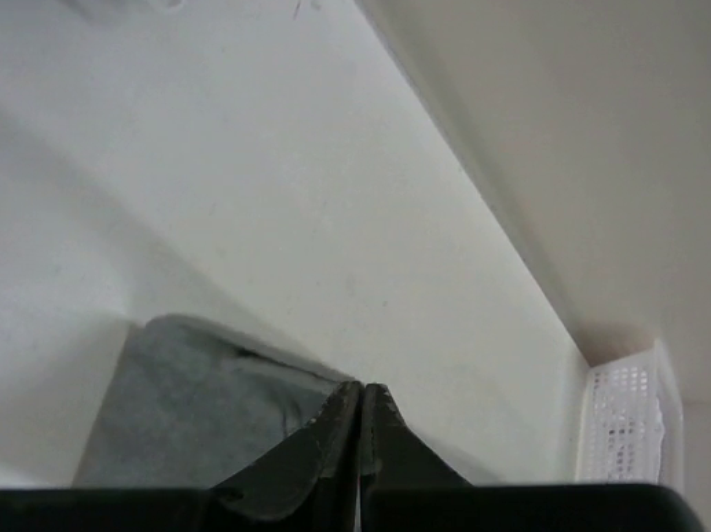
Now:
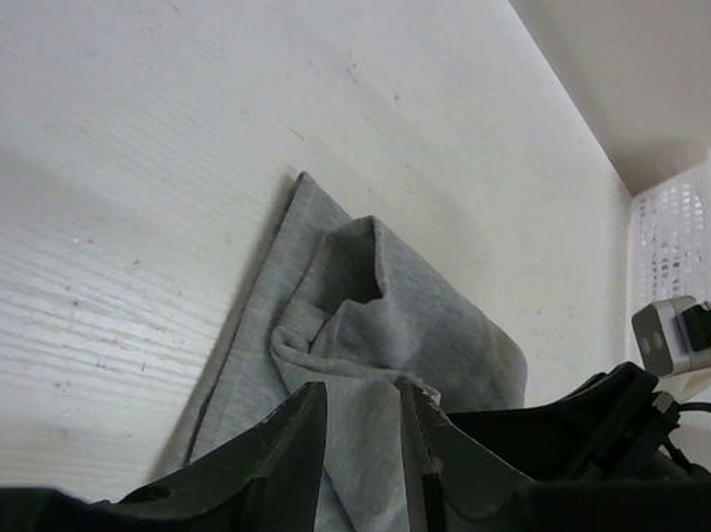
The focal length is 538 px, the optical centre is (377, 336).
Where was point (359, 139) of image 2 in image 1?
[349, 342]
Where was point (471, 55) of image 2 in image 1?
[452, 261]
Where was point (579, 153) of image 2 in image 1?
[542, 332]
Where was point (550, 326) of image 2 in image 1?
hidden
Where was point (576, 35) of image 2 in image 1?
[546, 238]
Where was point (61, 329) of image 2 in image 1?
hidden
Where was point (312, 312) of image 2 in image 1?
hidden
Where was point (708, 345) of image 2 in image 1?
moved
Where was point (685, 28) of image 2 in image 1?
[634, 249]
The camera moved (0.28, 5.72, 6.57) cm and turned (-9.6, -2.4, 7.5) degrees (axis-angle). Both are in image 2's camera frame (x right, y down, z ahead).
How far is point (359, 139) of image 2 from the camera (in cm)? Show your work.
Same point in image 1: (349, 342)
Lens distortion: small
Without the rotation = (349, 342) rotated by (9.6, 2.4, -7.5) degrees = (366, 254)
Disparity in y = 254 - 139 = 115 px
Pixels from centre = 254 - 336 = -82 px
Depth = (focal length * move down - pixels from centre * move ahead) / disparity = (538 * 5.72 - (-82) * 6.57) / 115 = (3077.36 - (-538.74)) / 115 = 3616.1 / 115 = 31.4 cm
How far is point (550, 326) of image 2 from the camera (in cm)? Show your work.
Same point in image 1: hidden, so can't triangulate
Depth ≈ 49.9 cm
